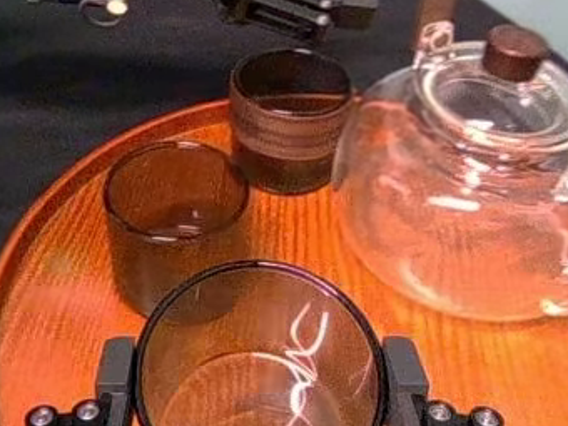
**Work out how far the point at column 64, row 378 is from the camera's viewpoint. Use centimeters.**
Approximately 28.5 cm.

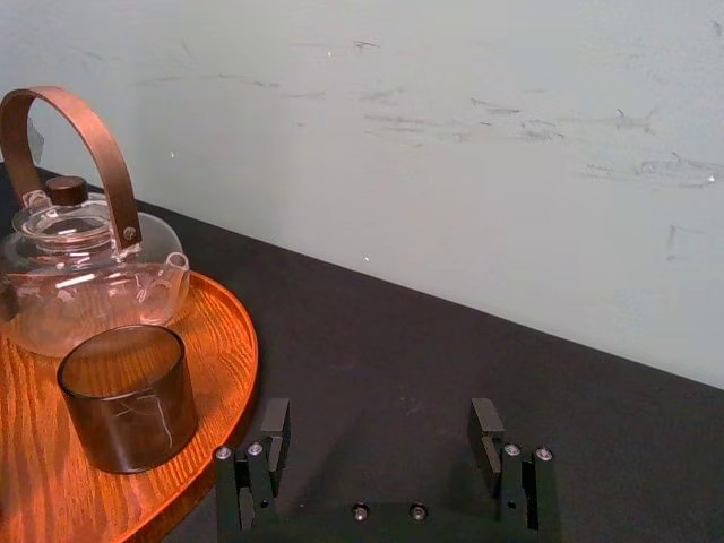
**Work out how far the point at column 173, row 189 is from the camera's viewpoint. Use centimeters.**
Approximately 59.1 cm.

